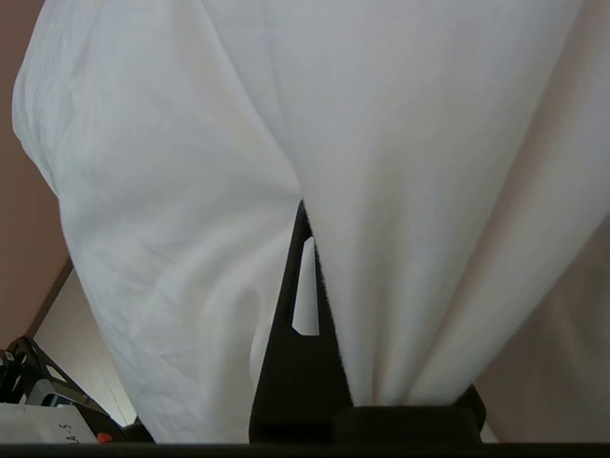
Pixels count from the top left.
Am I right that the point at (39, 406) is closer to the camera than the point at (35, 233), or not?
yes
How far back from the lens is the point at (30, 354)?
About 49.5 cm.
i need the depth for the point at (44, 293)
107.0 cm, roughly.
How far is the point at (21, 383) from where the picture was taken?
The depth is 47.5 cm.
Let me know the depth of the point at (39, 370).
Approximately 47.4 cm.
I want to know how far the point at (90, 413) is from the camera.
The camera is 41.5 cm from the point at (90, 413).
